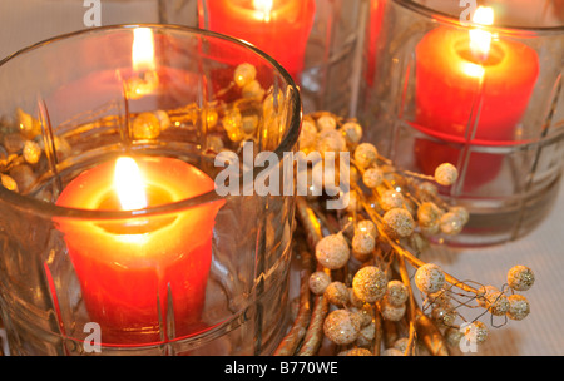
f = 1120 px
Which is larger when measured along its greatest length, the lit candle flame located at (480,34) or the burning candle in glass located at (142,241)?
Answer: The burning candle in glass is bigger in reality.
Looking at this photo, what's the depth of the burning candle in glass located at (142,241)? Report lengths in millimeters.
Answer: Roughly 311 mm.
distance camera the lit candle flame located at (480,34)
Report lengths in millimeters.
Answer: About 384 mm.
